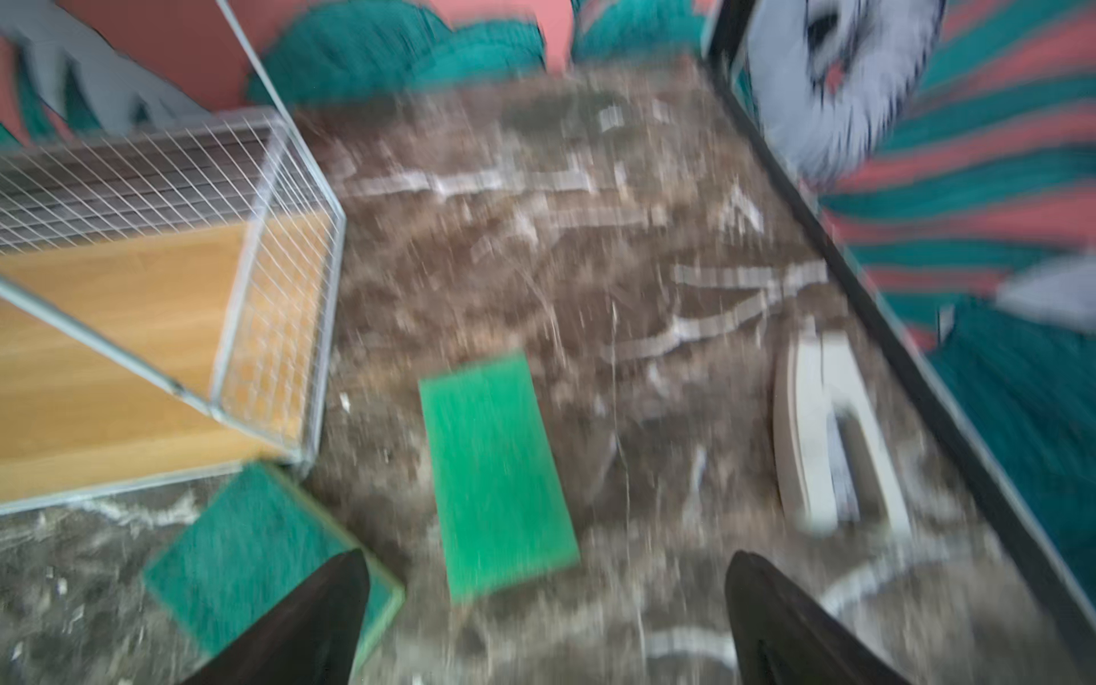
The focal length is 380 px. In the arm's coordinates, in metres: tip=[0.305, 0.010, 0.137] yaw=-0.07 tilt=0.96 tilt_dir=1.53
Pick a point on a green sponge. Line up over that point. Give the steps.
Green sponge: pixel (508, 534)
Spot straight below the gripper: (554, 574)
Error right in the image ~ -0.025 m
Error up in the image ~ 0.017 m
Image right, in the arm's axes = (cos(yaw), sin(yaw)) = (cos(-0.07), sin(-0.07)) = (0.998, -0.070)
Image up, in the arm's axes = (-sin(yaw), cos(yaw)) = (0.070, 0.998)
Move = error right * image right + error up * image up = -0.025 * (0.998, -0.070) + 0.017 * (0.070, 0.998) = (-0.024, 0.019) m
Target = tip + move = (0.305, 0.010) + (-0.024, 0.019) = (0.281, 0.029) m
Distance to move = sqrt((-0.024)**2 + 0.019**2) = 0.031 m
Already lined up (within 0.02 m)? 0.031 >= 0.02, so no
